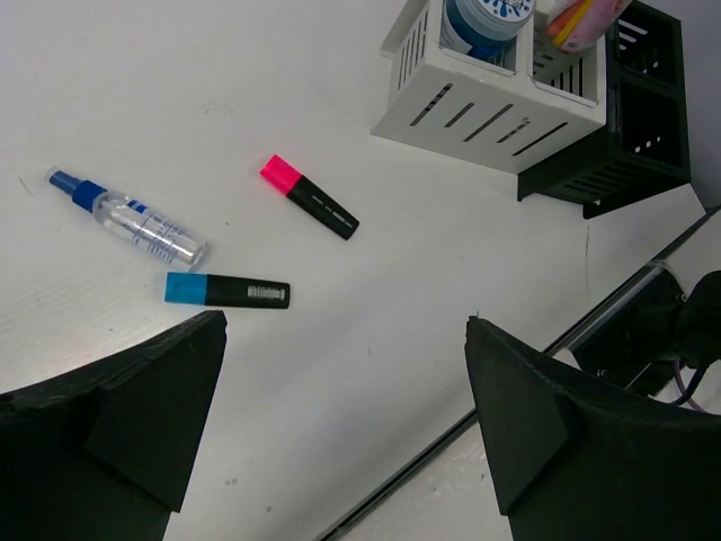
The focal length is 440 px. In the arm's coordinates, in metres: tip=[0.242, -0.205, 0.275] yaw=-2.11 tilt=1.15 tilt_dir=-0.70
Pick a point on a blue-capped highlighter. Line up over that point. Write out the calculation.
Blue-capped highlighter: at (206, 290)
Going straight down, the gripper lands at: (252, 359)
Error right in the image ≈ -0.044 m
Error up in the image ≈ 0.055 m
Image right, in the arm's axes = (cos(yaw), sin(yaw)) = (cos(-2.11), sin(-2.11)) = (-0.513, -0.858)
Image up, in the arm's axes = (-sin(yaw), cos(yaw)) = (0.858, -0.513)
Move = error right * image right + error up * image up = -0.044 * (-0.513, -0.858) + 0.055 * (0.858, -0.513) = (0.070, 0.010) m
New position = tip + move = (0.242, -0.205) + (0.070, 0.010) = (0.312, -0.195) m
Length of the move = sqrt(0.070^2 + 0.010^2) = 0.071 m
Lined up to begin with (within 0.02 m)? 0.071 >= 0.02, so no
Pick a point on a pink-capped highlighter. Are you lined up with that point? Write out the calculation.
Pink-capped highlighter: at (296, 186)
Going straight down, the gripper lands at: (252, 359)
Error right in the image ≈ 0.028 m
Error up in the image ≈ 0.160 m
Image right, in the arm's axes = (cos(yaw), sin(yaw)) = (cos(-2.11), sin(-2.11)) = (-0.513, -0.858)
Image up, in the arm's axes = (-sin(yaw), cos(yaw)) = (0.858, -0.513)
Move = error right * image right + error up * image up = 0.028 * (-0.513, -0.858) + 0.160 * (0.858, -0.513) = (0.123, -0.106) m
New position = tip + move = (0.242, -0.205) + (0.123, -0.106) = (0.365, -0.311) m
Length of the move = sqrt(0.123^2 + (-0.106)^2) = 0.162 m
Lined up (within 0.02 m)? 0.162 >= 0.02, so no
